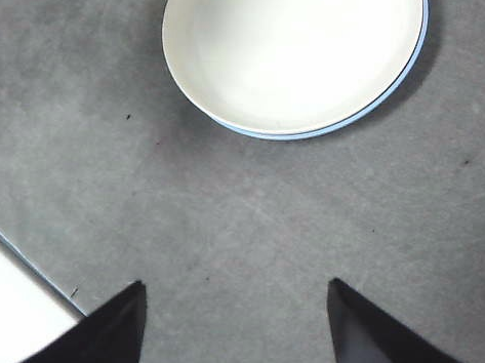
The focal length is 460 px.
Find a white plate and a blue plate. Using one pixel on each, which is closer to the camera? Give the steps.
White plate: at (294, 33), depth: about 38.7 cm
Blue plate: at (411, 61), depth: about 32.9 cm
Depths: 32.9 < 38.7
Closer to the camera: blue plate
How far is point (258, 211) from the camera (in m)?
0.356
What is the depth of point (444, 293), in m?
0.302
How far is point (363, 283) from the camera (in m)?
0.318
